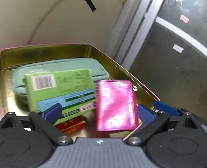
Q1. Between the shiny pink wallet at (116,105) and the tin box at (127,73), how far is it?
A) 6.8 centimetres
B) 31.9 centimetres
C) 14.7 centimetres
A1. C

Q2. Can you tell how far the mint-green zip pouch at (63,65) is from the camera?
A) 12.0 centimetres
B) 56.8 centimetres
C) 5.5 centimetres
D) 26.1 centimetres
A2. D

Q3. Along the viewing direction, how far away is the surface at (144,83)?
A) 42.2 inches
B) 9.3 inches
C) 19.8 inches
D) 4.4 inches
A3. C

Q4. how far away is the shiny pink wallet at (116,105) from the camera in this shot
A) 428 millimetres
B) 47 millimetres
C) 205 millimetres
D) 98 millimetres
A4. C

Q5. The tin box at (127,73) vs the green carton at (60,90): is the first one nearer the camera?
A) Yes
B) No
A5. B

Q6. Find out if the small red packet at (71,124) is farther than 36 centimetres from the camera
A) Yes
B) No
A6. B

